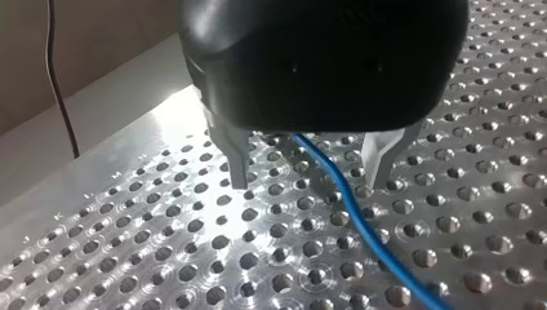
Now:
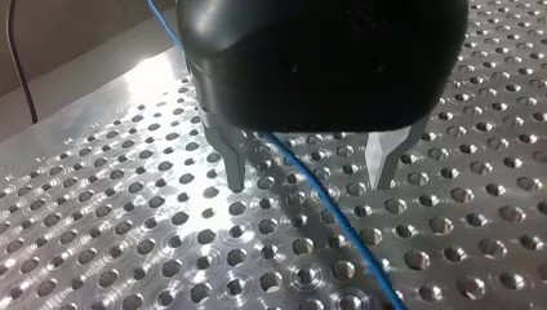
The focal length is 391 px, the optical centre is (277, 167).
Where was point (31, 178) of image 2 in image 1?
[81, 217]
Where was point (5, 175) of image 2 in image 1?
[53, 214]
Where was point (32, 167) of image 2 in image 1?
[81, 204]
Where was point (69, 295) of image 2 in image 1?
out of view
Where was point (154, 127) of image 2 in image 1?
[204, 156]
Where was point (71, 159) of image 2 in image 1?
[121, 195]
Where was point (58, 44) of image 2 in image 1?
[81, 69]
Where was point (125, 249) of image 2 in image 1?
[193, 299]
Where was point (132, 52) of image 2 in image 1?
[152, 72]
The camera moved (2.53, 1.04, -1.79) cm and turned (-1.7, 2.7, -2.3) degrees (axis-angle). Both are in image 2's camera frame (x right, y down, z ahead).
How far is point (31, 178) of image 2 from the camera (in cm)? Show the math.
Match in image 1: (81, 217)
Lens distortion: small
Without the rotation = (81, 217) rotated by (1.7, -2.7, 2.3) degrees = (56, 198)
Parallax in x = 56 - 31 = 25 px
Pixels from centre = 56 - 277 = -221 px
Depth = (focal length * move right - pixels from centre * move ahead) / parallax = (391 * 2.53 - (-221) * (-1.79)) / 25 = (989.23 - 395.59) / 25 = 593.64 / 25 = 23.7 cm
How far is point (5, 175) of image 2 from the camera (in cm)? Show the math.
Match in image 1: (53, 214)
Lens distortion: small
Without the rotation = (53, 214) rotated by (1.7, -2.7, 2.3) degrees = (27, 194)
Parallax in x = 27 - 5 = 22 px
Pixels from centre = 27 - 277 = -250 px
Depth = (focal length * move right - pixels from centre * move ahead) / parallax = (391 * 2.53 - (-250) * (-1.79)) / 22 = (989.23 - 447.5) / 22 = 541.73 / 22 = 24.6 cm
